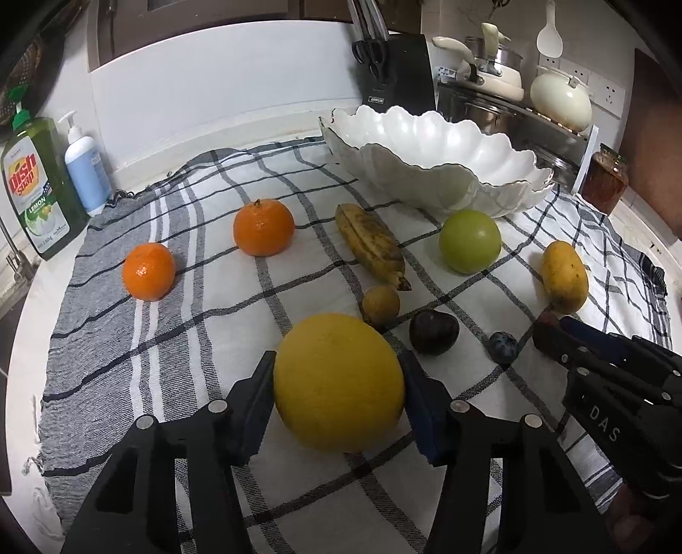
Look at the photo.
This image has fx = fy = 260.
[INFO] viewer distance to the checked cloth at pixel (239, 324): 15.7 cm
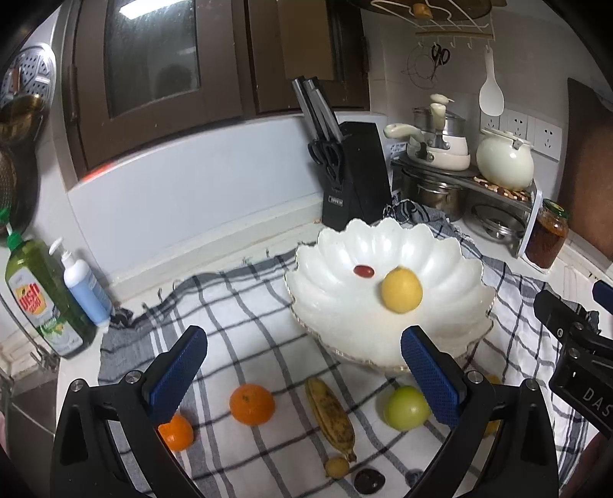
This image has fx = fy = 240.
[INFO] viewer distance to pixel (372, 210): 51.0 cm
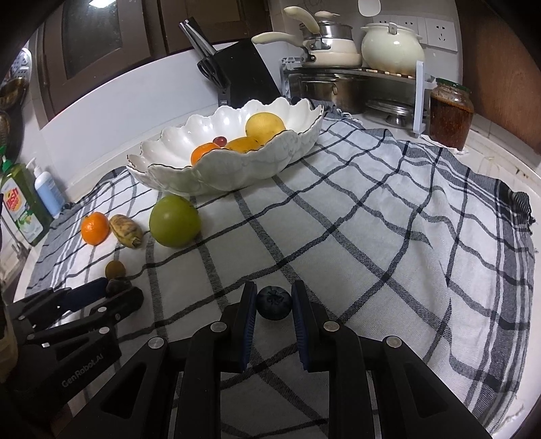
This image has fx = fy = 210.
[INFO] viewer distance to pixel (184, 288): 15.1 cm
